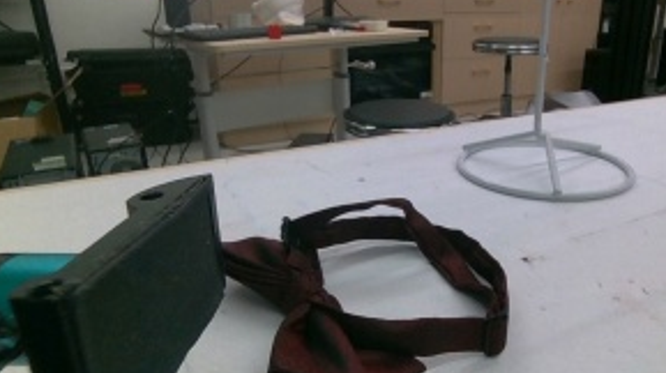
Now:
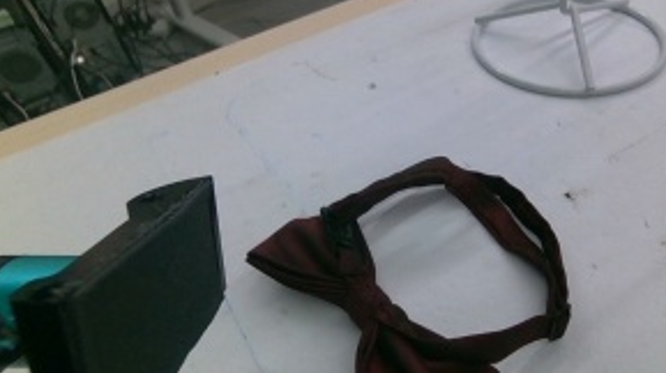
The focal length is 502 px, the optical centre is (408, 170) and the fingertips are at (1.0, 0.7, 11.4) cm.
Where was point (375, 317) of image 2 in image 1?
[309, 299]
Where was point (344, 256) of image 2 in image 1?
[294, 253]
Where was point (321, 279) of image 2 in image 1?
[266, 270]
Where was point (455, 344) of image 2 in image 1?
[382, 324]
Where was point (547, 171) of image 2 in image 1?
[508, 242]
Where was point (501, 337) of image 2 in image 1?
[431, 330]
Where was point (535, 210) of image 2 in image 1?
[488, 254]
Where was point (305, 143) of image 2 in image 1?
[288, 206]
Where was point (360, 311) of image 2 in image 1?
[296, 300]
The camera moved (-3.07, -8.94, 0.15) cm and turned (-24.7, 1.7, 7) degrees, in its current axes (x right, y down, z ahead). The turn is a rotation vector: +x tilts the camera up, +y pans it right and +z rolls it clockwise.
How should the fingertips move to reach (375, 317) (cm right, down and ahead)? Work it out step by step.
In image 1: (309, 299)
Lens distortion: small
Corrected for the turn = (309, 299) rotated by (24.7, -1.7, -7) degrees = (298, 91)
Disparity in y = 91 - 317 = -226 px
Pixels from centre = 91 - 170 = -79 px
Depth = (focal length * move down - pixels from centre * move ahead) / disparity = (502 * (-8.94) - (-79) * 0.15) / (-226) = (-4487.88 - (-11.85)) / (-226) = -4476.03 / (-226) = 19.8 cm
Right of the camera = (x - centre x) * depth / focal length = (375 - 408) * 19.8 / 502 = -1.3 cm
Down from the camera = (y - centre y) * depth / focal length = (317 - 170) * 19.8 / 502 = 5.8 cm
Offset = (right, down, depth) - fingertips = (-1.3, 5.8, 19.8) - (1.0, 0.7, 11.4) = (-2.3, 5.1, 8.4) cm
Would closing now pinch that exact spot? no
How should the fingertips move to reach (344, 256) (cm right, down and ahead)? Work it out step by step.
In image 1: (294, 253)
Lens distortion: small
Corrected for the turn = (294, 253) rotated by (24.7, -1.7, -7) degrees = (274, 48)
Disparity in y = 48 - 256 = -208 px
Pixels from centre = 48 - 170 = -122 px
Depth = (focal length * move down - pixels from centre * move ahead) / disparity = (502 * (-8.94) - (-122) * 0.15) / (-208) = (-4487.88 - (-18.3)) / (-208) = -4469.58 / (-208) = 21.5 cm
Right of the camera = (x - centre x) * depth / focal length = (344 - 408) * 21.5 / 502 = -2.7 cm
Down from the camera = (y - centre y) * depth / focal length = (256 - 170) * 21.5 / 502 = 3.7 cm
Offset = (right, down, depth) - fingertips = (-2.7, 3.7, 21.5) - (1.0, 0.7, 11.4) = (-3.7, 3.0, 10.1) cm
Would closing now pinch that exact spot? no
